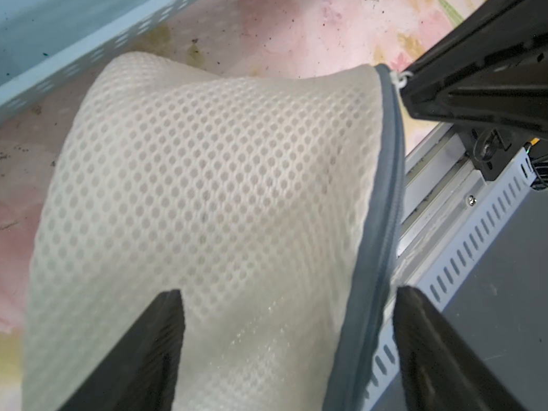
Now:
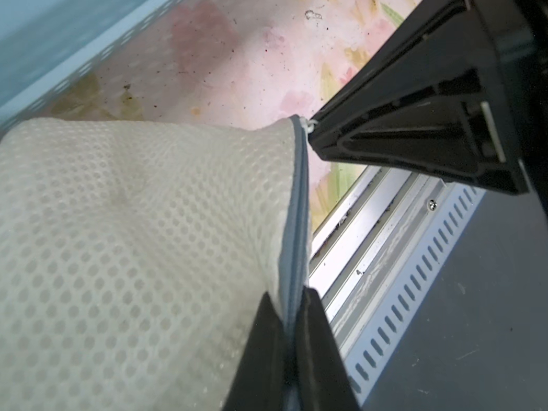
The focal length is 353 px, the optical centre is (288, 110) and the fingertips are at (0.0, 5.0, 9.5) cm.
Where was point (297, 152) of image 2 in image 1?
[387, 106]
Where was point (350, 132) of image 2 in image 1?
[450, 86]
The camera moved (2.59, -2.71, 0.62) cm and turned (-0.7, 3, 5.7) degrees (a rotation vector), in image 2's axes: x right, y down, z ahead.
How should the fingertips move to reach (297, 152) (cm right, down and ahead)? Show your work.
Same point in image 1: (387, 106)
Lens distortion: small
Corrected for the turn = (387, 106) rotated by (0.7, -3, -5.7) degrees = (366, 93)
Disparity in x = 366 - 297 = 69 px
Pixels from centre = 366 - 288 = 78 px
Depth = (focal length * move right - pixels from centre * move ahead) / disparity = (353 * 2.59 - 78 * 0.62) / 69 = (914.27 - 48.36) / 69 = 865.91 / 69 = 12.5 cm
Right of the camera = (x - centre x) * depth / focal length = (297 - 288) * 12.5 / 353 = 0.3 cm
Down from the camera = (y - centre y) * depth / focal length = (152 - 110) * 12.5 / 353 = 1.5 cm
From the fingertips = (right, down, depth) - fingertips = (0.3, 1.5, 12.5) - (0.0, 5.0, 9.5) = (0.3, -3.5, 3.0) cm
Would the fingertips close on that exact spot? no
